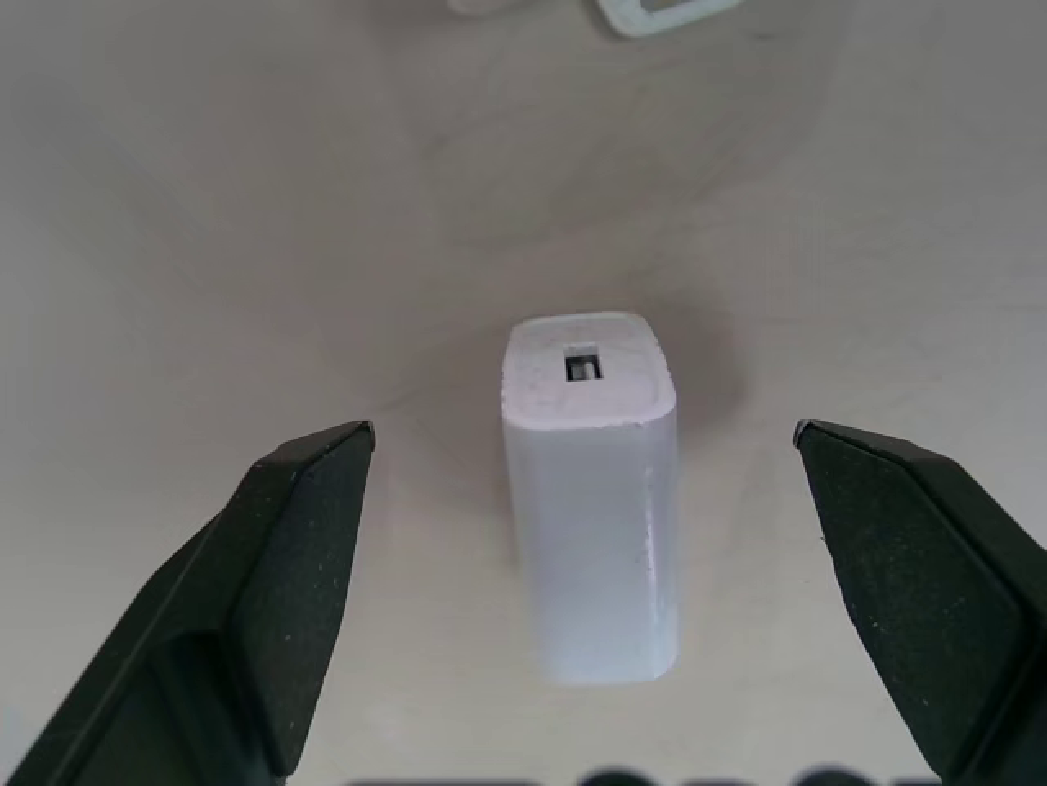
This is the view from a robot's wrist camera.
In the real world, how long is the charger seen at column 588, row 490?
[1] 6.2 centimeters
[2] 4.3 centimeters
-> [1] 6.2 centimeters
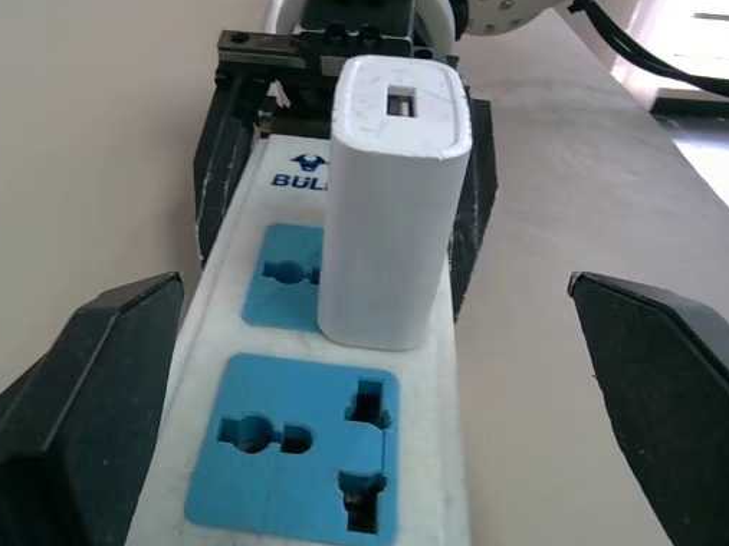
In the real world, how long is the white charger seen at column 394, row 199?
[1] 4.0 centimeters
[2] 2.5 centimeters
[3] 10.0 centimeters
[4] 6.3 centimeters
-> [4] 6.3 centimeters
